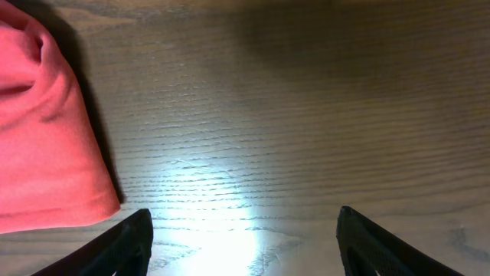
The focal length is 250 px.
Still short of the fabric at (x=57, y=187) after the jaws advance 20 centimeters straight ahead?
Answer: no
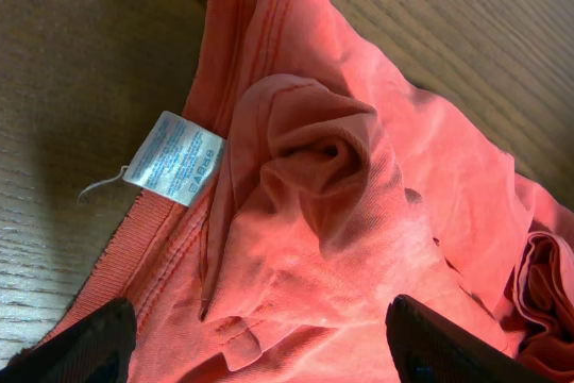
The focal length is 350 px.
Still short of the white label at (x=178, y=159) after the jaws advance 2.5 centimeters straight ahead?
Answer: yes
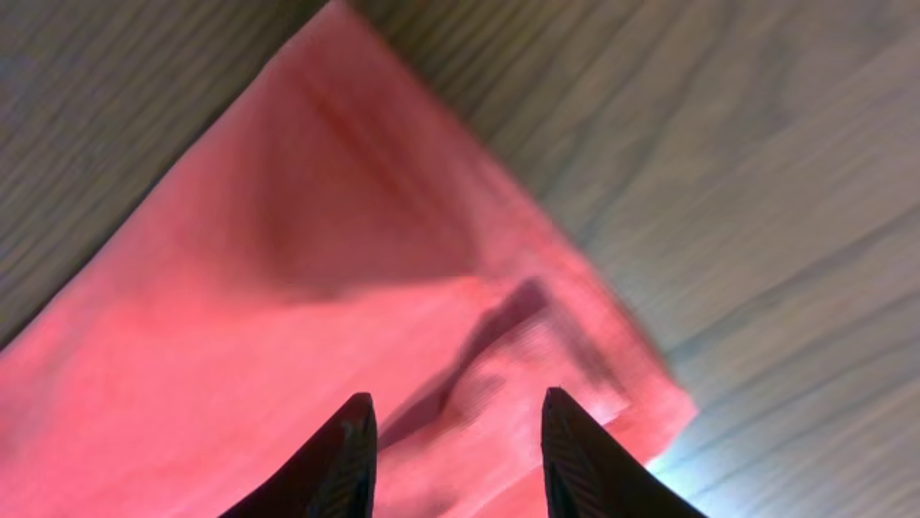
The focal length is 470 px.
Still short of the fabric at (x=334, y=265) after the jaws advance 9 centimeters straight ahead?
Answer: no
